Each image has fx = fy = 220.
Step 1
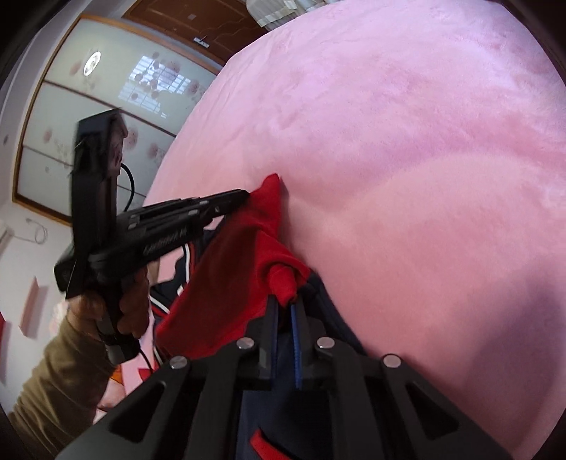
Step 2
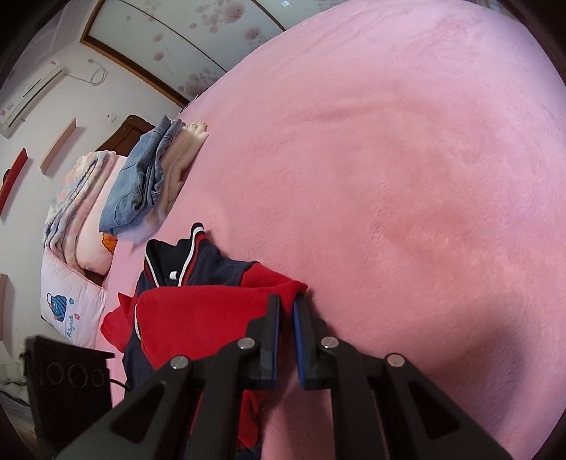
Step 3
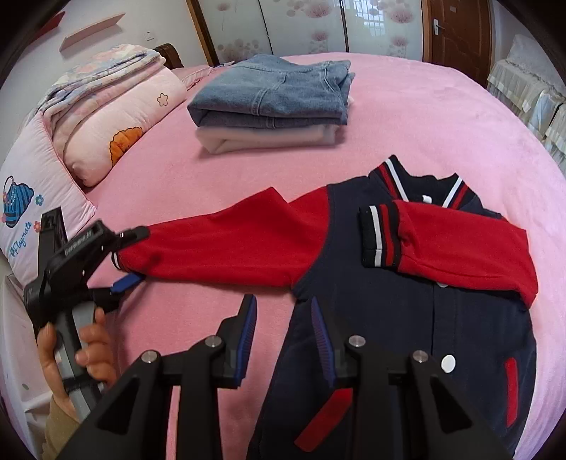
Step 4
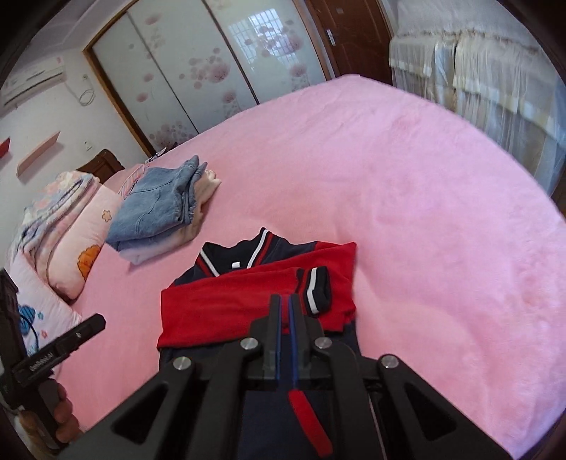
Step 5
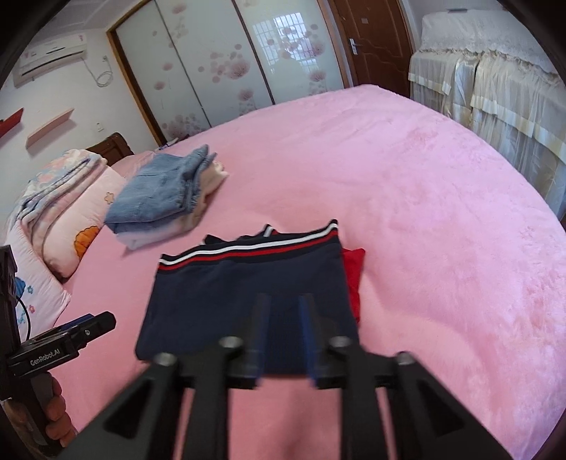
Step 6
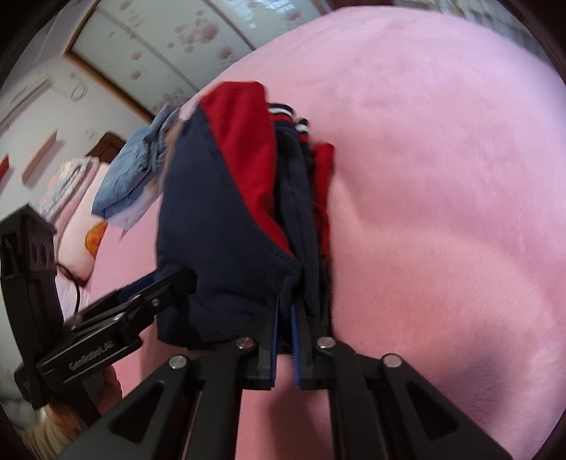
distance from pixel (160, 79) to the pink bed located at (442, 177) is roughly 2510 mm
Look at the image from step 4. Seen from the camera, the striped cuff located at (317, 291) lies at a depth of 239 mm.
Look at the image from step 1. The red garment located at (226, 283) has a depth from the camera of 173 mm.
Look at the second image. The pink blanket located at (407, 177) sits 105 mm from the camera.
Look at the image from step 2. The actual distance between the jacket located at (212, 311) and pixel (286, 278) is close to 71 mm.
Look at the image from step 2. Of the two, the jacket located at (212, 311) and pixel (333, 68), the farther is pixel (333, 68).
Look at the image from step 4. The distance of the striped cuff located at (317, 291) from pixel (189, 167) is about 446 mm.
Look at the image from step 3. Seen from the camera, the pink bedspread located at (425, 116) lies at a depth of 350 mm.
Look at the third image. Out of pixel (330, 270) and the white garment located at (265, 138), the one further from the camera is the white garment located at (265, 138).
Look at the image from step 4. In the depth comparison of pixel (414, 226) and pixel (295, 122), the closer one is pixel (414, 226).
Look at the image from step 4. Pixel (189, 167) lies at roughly 489 mm from the camera.
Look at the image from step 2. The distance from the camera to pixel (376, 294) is 96 mm.
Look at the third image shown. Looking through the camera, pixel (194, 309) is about 214 mm away.
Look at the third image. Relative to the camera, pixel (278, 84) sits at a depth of 341 mm.
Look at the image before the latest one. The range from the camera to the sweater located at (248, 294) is 262 mm.
